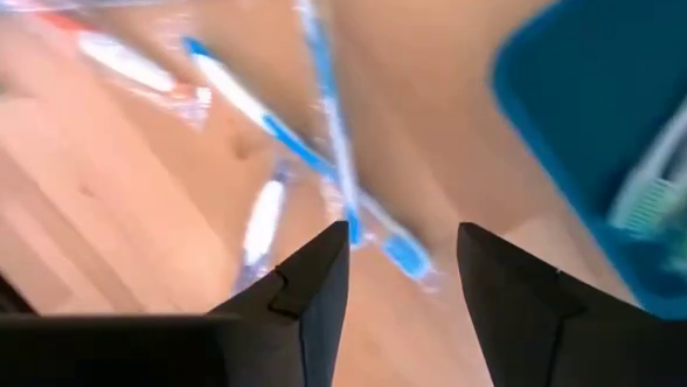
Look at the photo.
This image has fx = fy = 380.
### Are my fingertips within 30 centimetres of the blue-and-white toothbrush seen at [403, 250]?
Yes

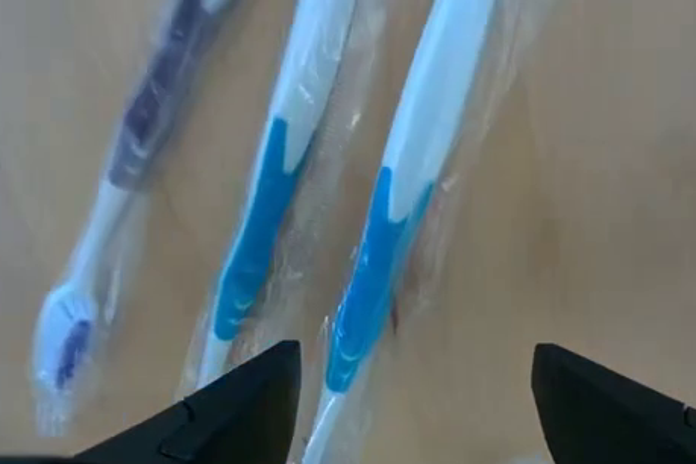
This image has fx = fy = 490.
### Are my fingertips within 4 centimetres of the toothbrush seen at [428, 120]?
No

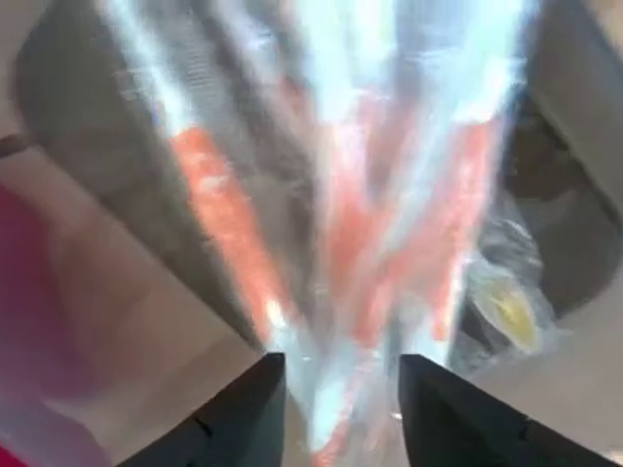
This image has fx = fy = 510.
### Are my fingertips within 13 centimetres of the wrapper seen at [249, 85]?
Yes

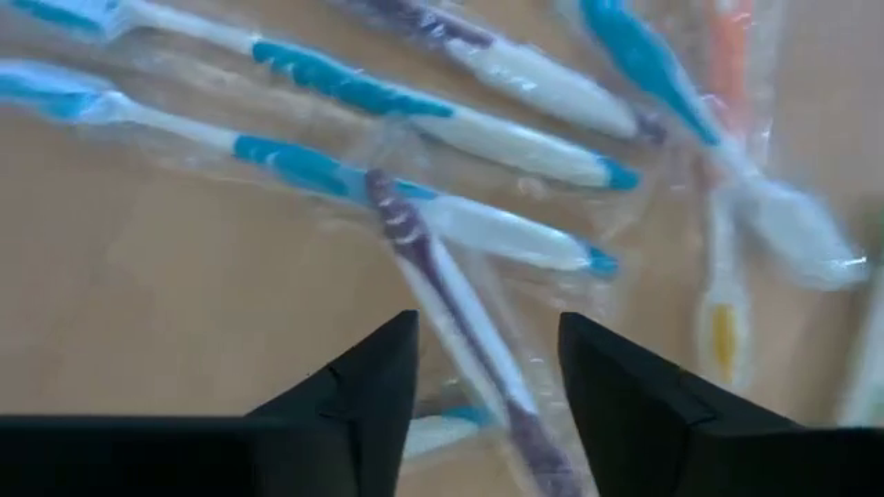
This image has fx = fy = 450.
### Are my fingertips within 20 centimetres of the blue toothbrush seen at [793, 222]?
Yes

